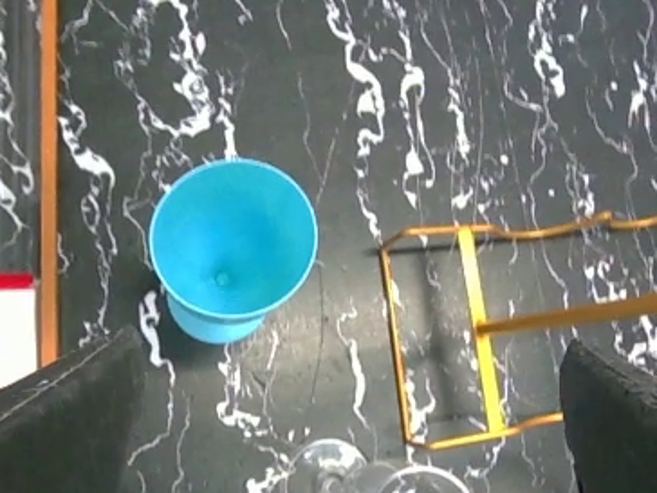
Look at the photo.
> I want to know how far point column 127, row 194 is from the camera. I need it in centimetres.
Around 52.0 centimetres.
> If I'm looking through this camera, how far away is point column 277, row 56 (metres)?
Around 0.568 metres.
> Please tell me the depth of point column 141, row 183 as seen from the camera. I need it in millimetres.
Around 524 millimetres.
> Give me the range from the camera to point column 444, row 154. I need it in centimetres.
Around 57.8 centimetres.
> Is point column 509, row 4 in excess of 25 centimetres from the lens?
Yes.
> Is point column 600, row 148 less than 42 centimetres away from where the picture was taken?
No.
